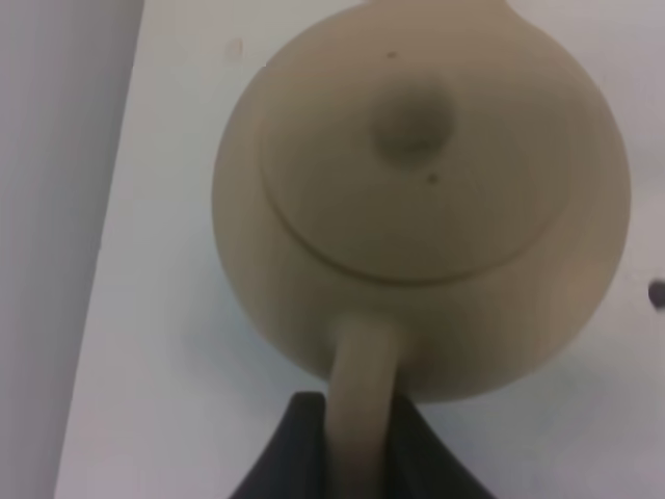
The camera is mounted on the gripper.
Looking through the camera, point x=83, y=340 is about 283 millimetres away.
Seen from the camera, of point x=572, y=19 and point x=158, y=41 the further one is point x=158, y=41.
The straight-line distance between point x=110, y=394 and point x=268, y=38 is 161 millimetres.
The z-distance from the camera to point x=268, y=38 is 244 millimetres.
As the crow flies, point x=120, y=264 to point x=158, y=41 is 99 millimetres.
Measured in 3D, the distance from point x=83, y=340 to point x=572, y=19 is 231 millimetres.
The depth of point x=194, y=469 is 243 millimetres.
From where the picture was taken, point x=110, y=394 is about 271 millimetres away.
